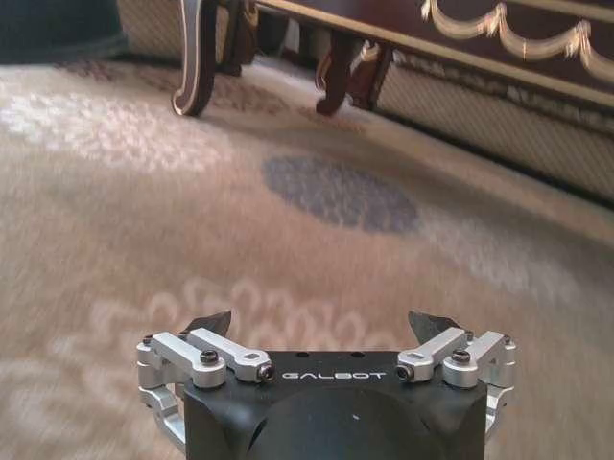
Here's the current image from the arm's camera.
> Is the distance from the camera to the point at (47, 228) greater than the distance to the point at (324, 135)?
Nope.
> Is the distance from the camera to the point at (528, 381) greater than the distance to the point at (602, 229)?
Nope.
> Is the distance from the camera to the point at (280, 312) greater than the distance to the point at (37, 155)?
Nope.
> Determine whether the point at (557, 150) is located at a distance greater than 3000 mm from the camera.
Nope.
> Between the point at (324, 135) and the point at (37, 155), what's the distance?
Somewhere around 811 mm.
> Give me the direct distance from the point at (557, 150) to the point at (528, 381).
About 1354 mm.
